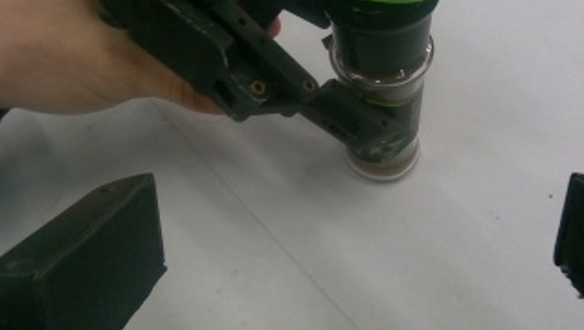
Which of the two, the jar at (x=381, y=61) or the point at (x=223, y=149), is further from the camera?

The point at (x=223, y=149)

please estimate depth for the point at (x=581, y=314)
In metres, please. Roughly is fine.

0.16 m

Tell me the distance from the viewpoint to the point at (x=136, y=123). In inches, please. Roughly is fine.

10 in

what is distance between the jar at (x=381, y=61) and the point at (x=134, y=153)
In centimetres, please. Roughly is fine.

17 cm

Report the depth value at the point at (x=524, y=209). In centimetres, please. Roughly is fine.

19 cm

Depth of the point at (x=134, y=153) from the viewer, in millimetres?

253 mm

